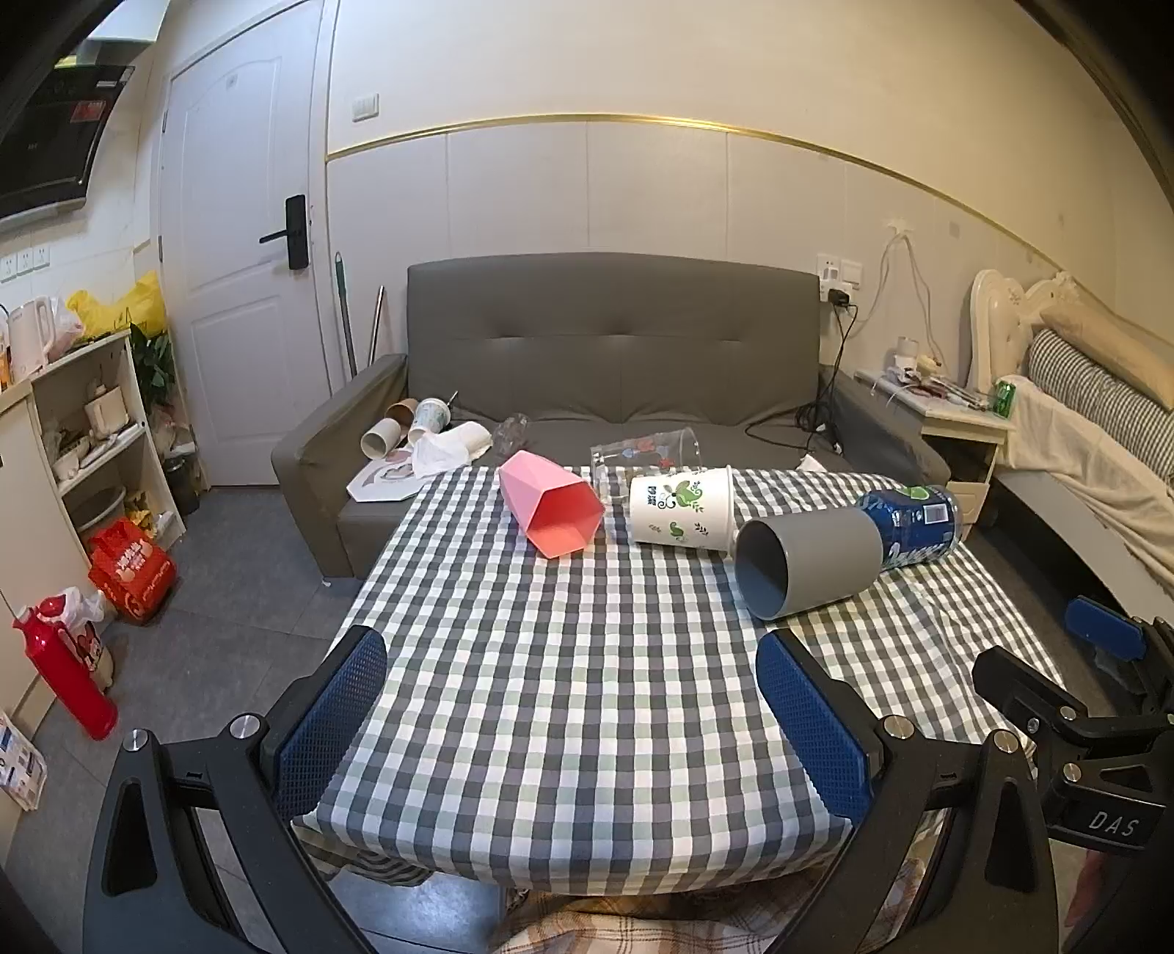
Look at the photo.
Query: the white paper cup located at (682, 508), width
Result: Around 5.8 cm across.
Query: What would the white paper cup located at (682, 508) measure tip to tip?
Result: I'd guess 8.1 cm.
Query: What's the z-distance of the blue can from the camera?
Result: Roughly 29.9 cm.
